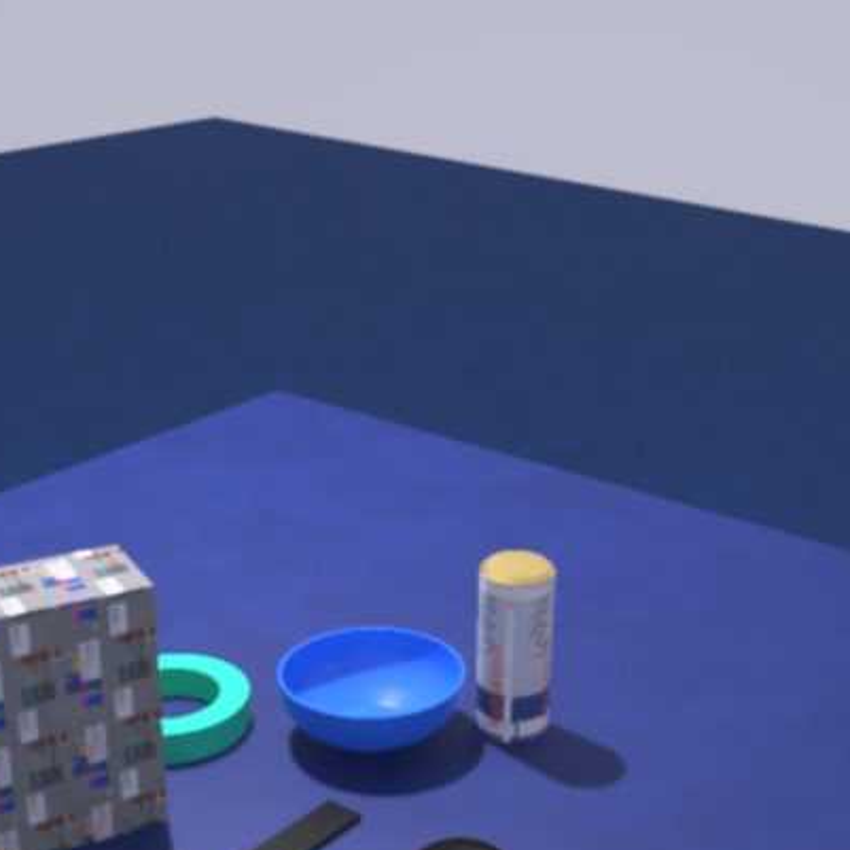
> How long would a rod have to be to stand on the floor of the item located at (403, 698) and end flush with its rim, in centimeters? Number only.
4.6
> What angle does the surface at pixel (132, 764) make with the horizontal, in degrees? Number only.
90
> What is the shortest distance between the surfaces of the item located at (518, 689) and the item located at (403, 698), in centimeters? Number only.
0.9
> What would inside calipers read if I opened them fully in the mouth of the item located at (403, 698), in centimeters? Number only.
12.9
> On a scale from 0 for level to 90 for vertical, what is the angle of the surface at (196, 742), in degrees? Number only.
89
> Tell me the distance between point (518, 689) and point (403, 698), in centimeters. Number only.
10.7
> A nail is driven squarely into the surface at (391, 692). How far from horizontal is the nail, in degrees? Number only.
59
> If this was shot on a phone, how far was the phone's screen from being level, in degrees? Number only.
70
